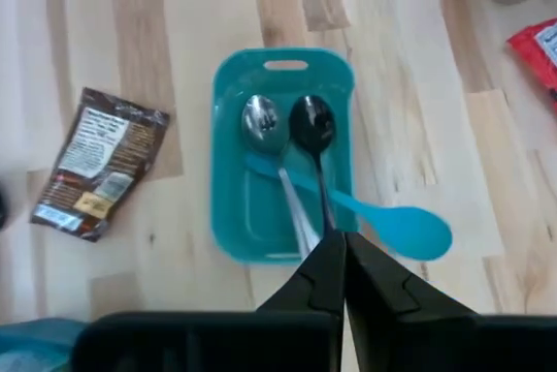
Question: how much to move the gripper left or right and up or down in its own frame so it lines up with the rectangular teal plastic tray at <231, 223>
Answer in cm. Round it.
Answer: 7 to the left, 6 down

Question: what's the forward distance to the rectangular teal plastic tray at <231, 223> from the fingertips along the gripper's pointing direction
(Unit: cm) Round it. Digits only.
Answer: 13

